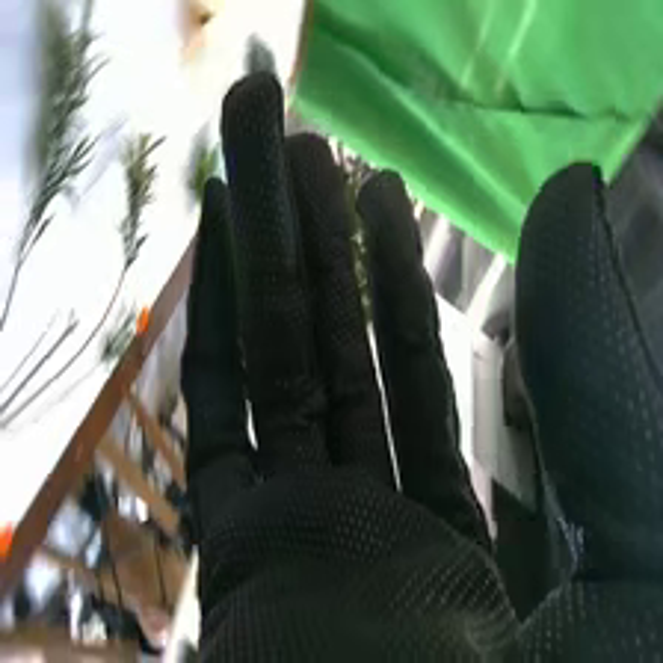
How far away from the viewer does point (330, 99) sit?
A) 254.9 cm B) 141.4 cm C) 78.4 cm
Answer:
B
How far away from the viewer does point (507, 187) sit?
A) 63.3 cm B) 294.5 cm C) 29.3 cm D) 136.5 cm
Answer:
D
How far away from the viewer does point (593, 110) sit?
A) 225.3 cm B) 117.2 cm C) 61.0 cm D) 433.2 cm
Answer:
B
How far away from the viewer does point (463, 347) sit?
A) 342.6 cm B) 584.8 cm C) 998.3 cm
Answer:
A
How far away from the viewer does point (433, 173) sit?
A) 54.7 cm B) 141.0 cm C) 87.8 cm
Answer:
B
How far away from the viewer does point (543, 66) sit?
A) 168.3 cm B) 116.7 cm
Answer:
B
